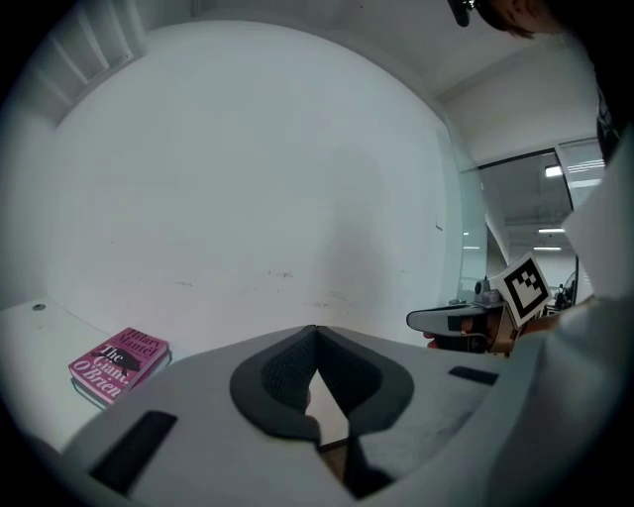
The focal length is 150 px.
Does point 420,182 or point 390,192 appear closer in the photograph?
point 390,192

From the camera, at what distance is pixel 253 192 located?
1.241ft

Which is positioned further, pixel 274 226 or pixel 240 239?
pixel 274 226

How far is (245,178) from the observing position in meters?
0.37

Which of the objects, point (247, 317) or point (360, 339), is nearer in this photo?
point (360, 339)

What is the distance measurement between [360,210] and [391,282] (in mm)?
314

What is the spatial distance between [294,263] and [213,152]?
0.41 m

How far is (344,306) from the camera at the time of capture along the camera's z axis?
0.48m

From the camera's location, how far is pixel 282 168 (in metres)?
0.41

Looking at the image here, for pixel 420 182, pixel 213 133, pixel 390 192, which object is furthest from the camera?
pixel 420 182

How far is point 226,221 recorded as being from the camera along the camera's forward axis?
356mm

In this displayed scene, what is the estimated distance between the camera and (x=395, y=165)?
0.58 meters

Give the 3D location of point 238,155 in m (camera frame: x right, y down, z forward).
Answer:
(-0.227, -0.282, 0.357)

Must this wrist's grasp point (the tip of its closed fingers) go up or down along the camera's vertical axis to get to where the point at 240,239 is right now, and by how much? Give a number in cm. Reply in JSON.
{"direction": "up", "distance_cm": 9.1}

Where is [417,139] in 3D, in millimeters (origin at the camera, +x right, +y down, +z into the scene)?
(602, -688, 667)

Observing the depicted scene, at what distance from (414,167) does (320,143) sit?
1.738 feet

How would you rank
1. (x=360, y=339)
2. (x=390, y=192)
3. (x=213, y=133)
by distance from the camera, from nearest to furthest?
(x=360, y=339) < (x=213, y=133) < (x=390, y=192)

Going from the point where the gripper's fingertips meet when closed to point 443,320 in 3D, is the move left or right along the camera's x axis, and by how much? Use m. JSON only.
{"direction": "right", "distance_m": 0.151}

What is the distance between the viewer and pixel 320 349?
0.312 ft

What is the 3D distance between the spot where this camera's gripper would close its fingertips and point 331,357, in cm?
2.9

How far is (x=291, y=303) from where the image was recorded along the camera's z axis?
0.42 metres

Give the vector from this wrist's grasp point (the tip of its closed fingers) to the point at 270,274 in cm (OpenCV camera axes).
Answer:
(-13.6, 0.6, 29.0)

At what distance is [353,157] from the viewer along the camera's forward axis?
493mm

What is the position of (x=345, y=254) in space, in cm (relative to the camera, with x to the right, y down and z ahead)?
(9.1, 0.5, 48.1)

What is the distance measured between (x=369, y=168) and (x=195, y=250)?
643 mm

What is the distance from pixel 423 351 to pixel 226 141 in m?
0.58

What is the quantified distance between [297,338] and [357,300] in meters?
0.46
